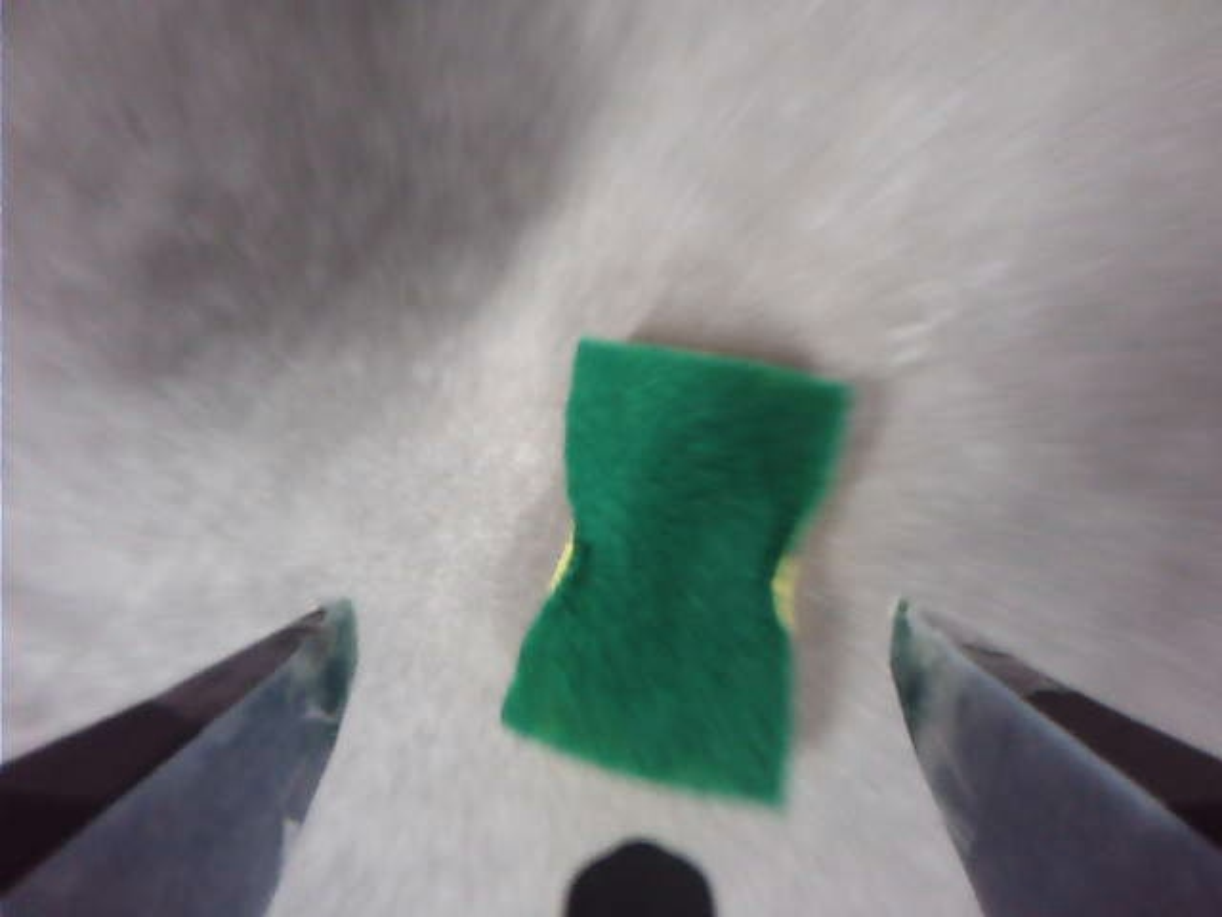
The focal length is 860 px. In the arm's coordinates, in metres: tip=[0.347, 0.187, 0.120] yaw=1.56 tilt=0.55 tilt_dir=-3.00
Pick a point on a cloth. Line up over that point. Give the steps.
Cloth: at (678, 562)
Spot straight below the gripper: (649, 616)
Offset right in the image ≈ 0.007 m
Offset up in the image ≈ 0.013 m
Image right, in the arm's axes = (cos(yaw), sin(yaw)) = (cos(1.56), sin(1.56)) = (0.011, 1.000)
Image up, in the arm's axes = (-sin(yaw), cos(yaw)) = (-1.000, 0.011)
Move = offset right × image right + offset up × image up = 0.007 × (0.011, 1.000) + 0.013 × (-1.000, 0.011) = (-0.013, 0.007) m
Target = tip + move = (0.347, 0.187) + (-0.013, 0.007) = (0.334, 0.194) m
Length of the move = √((-0.013)² + 0.007²) = 0.015 m
Lined up already (within 0.02 m)? 0.015 < 0.02, so yes
